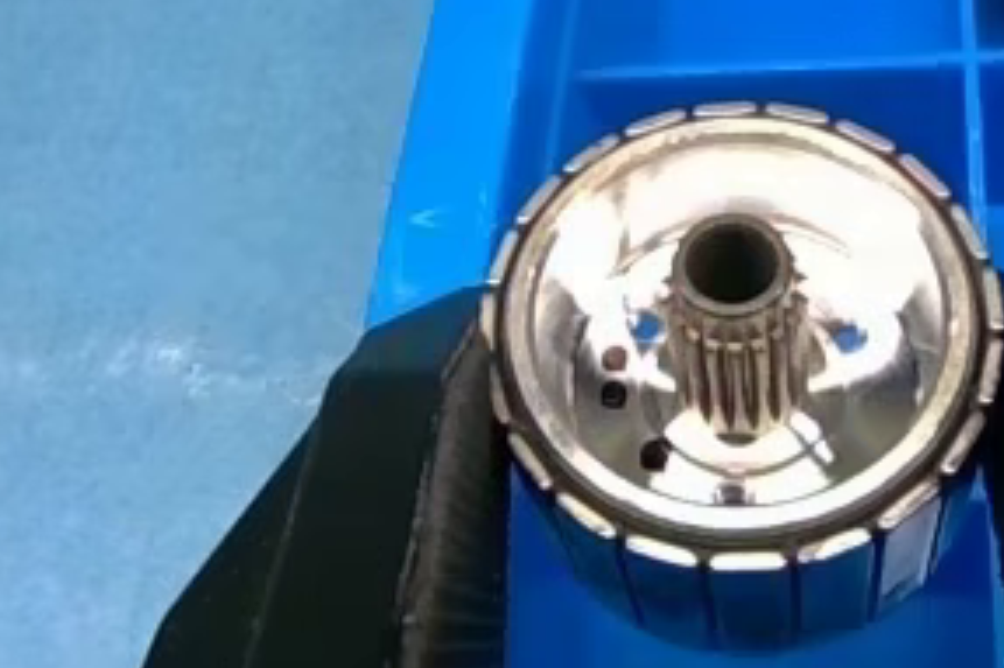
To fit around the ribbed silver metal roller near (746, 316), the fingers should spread 0.034 metres.
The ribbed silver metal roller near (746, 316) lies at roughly 0.090 metres from the camera.
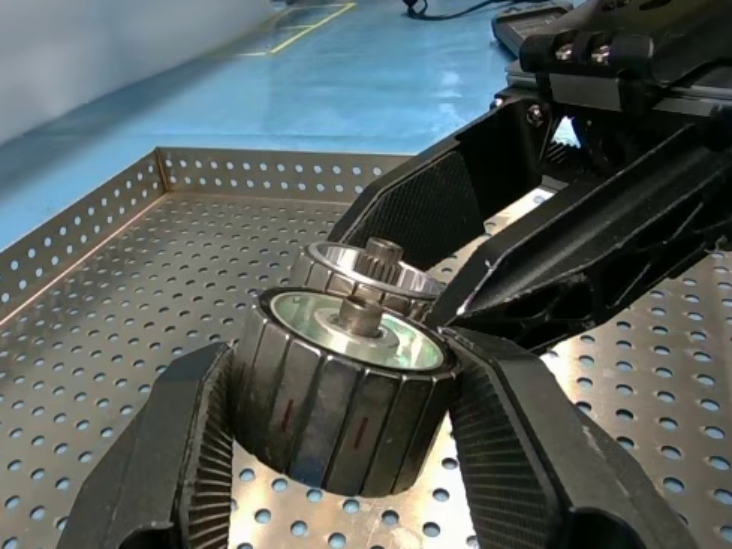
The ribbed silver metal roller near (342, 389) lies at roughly 0.081 metres from the camera.
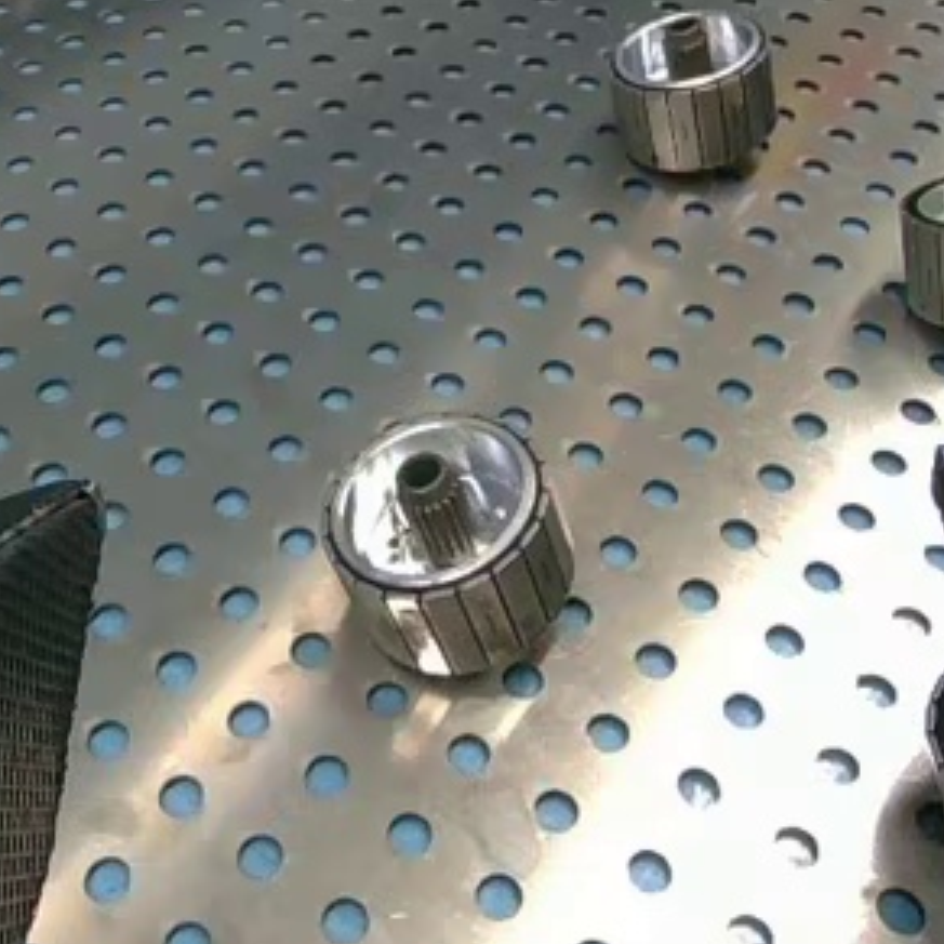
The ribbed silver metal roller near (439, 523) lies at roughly 0.207 metres from the camera.
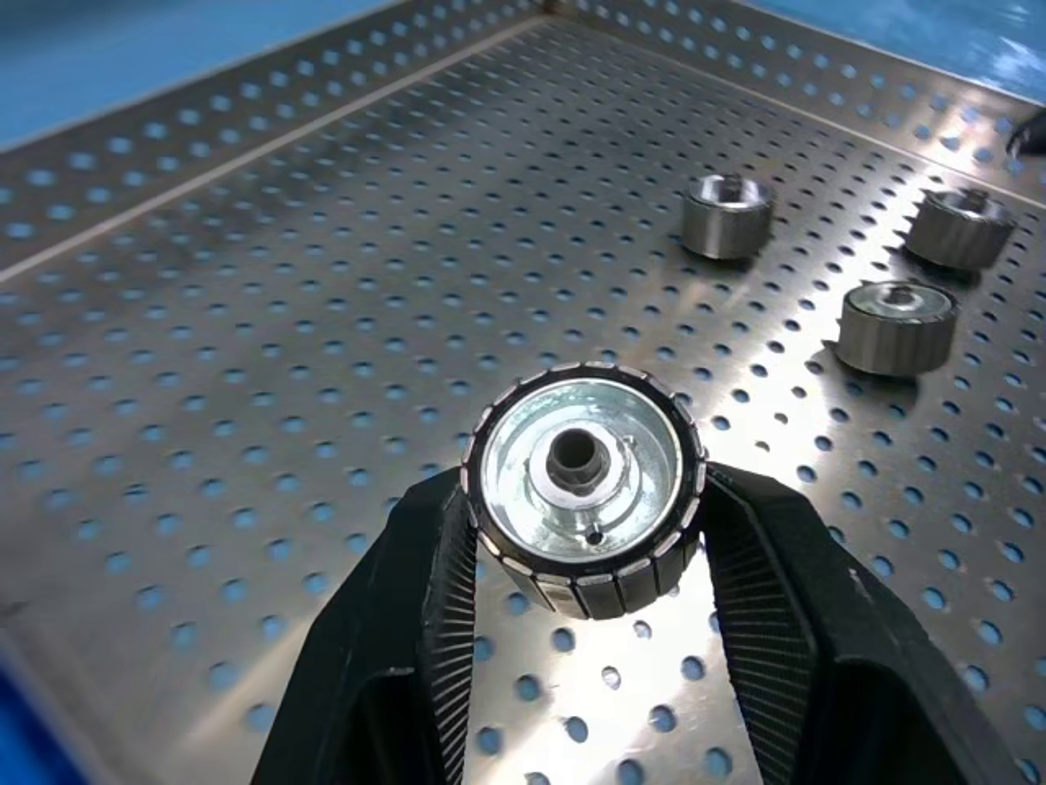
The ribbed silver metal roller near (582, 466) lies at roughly 0.095 metres from the camera.
